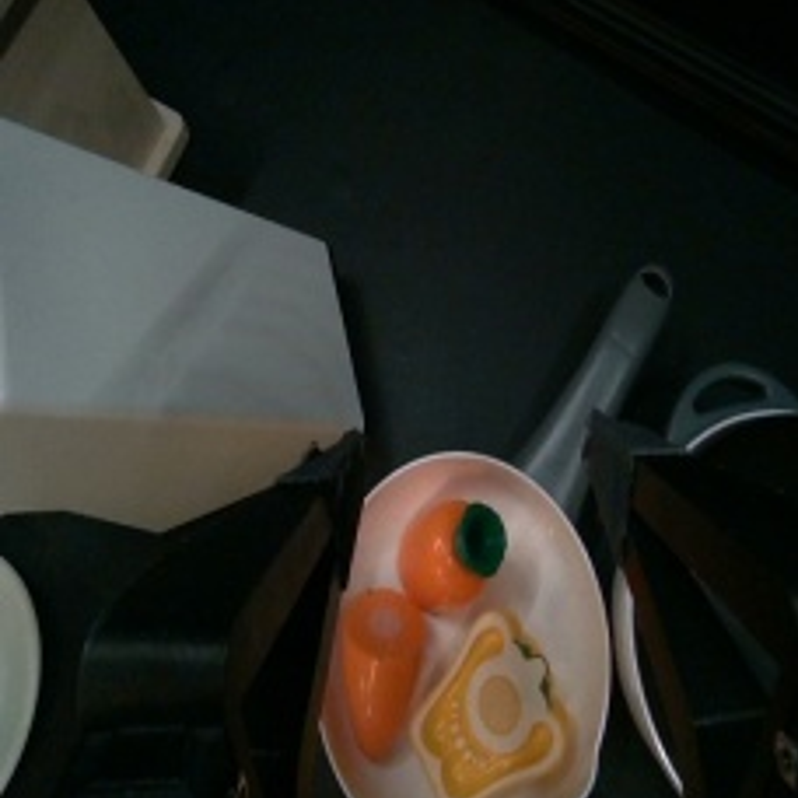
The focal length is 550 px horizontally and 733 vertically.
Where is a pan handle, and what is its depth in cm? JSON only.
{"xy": [754, 393], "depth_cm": 21.5}
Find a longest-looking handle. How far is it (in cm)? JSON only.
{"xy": [610, 365], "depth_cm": 22.9}
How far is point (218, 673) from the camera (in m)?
0.07
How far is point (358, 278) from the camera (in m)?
0.28
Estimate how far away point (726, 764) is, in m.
0.10
